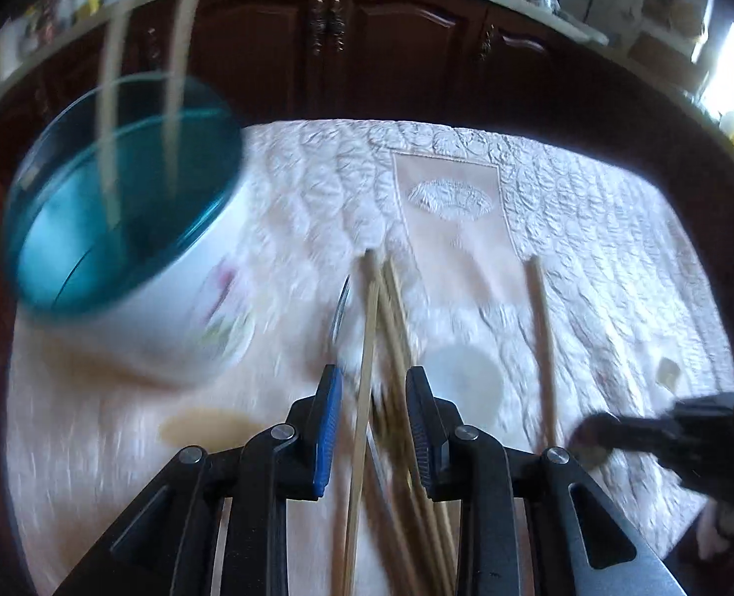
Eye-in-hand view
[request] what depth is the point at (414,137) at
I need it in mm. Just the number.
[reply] 231
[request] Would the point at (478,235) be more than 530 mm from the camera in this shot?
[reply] no
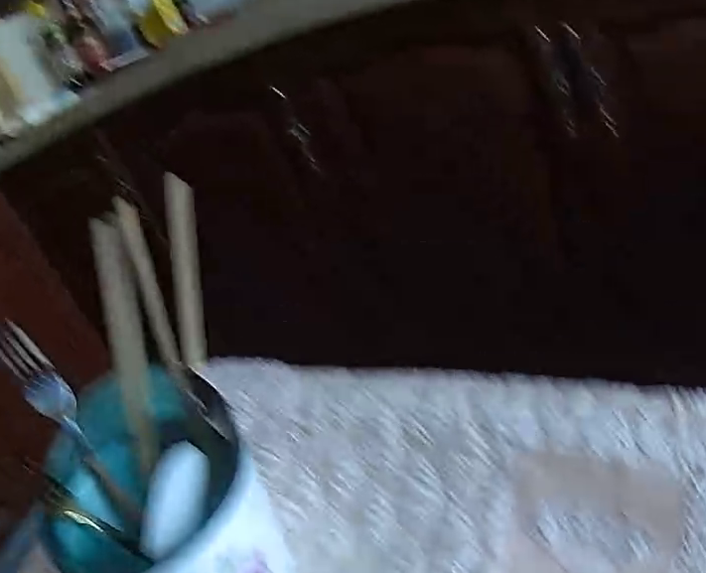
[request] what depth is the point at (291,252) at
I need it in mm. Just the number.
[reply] 1082
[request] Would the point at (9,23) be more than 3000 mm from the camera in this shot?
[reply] no
